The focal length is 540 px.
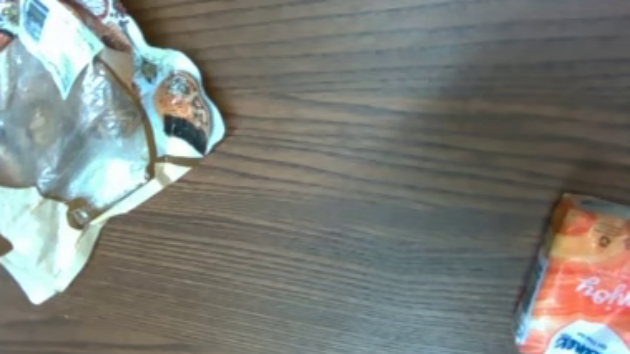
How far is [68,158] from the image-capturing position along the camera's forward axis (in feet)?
0.94

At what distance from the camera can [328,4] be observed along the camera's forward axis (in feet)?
0.85

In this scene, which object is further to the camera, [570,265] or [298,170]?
[298,170]

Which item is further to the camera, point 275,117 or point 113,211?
point 113,211

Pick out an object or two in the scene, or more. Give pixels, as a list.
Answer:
- crumpled clear bag (63, 123)

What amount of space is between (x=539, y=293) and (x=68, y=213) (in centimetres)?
25.6

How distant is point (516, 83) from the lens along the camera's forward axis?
0.25 m

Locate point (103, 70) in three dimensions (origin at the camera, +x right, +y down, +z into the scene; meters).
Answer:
(-0.106, -0.054, 0.267)

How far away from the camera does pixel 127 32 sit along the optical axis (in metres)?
0.27

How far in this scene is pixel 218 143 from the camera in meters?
0.29

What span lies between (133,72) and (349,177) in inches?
4.86

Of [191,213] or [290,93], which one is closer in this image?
[290,93]

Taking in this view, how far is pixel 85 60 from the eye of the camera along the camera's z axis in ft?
0.87

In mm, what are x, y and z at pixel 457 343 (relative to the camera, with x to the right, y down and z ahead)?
(75, 88, 288)

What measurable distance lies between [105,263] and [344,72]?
0.656 feet

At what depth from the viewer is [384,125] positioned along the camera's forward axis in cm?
26.7

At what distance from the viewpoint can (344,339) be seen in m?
0.31

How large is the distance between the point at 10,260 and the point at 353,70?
0.25m
